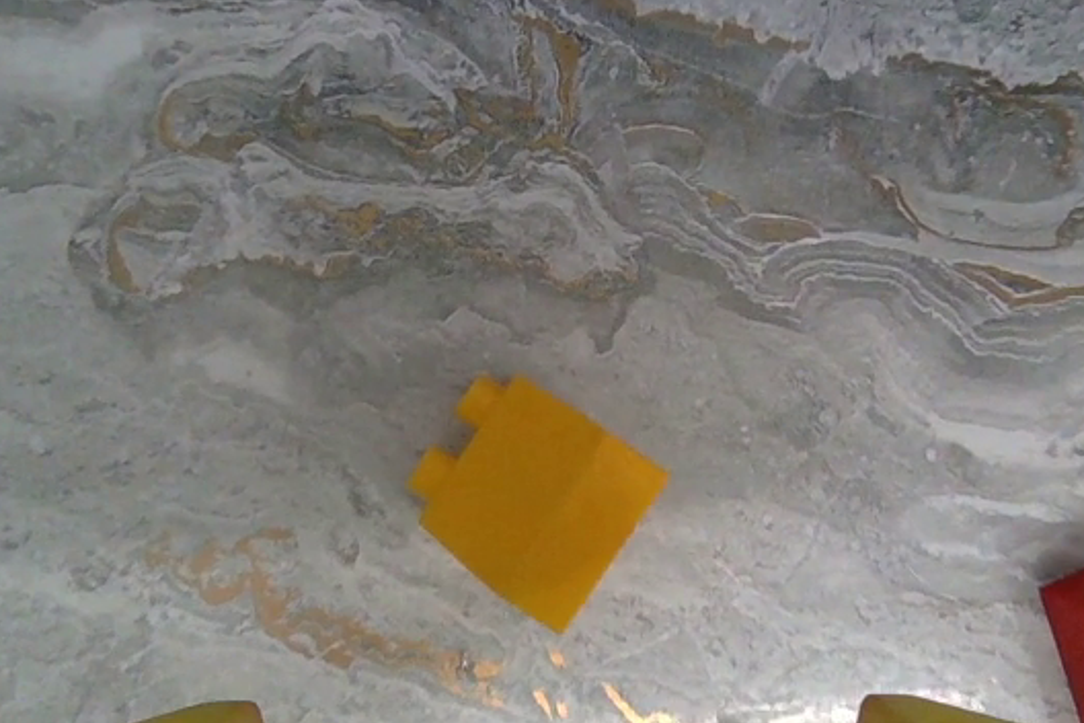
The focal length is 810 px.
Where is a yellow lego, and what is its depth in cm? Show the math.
Location: (543, 500)
Opposite edges: (473, 572), (582, 415)
Size in pixels = sqrt((582 - 473)^2 + (572 - 415)^2) = 191 px
Real size ≈ 3.2 cm
Distance = focal length * real size / size in pixels = 810 * 3.2 / 191 = 13.6 cm
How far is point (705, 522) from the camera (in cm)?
16.3
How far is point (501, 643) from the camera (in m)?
0.16
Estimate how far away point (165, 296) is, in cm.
14.9
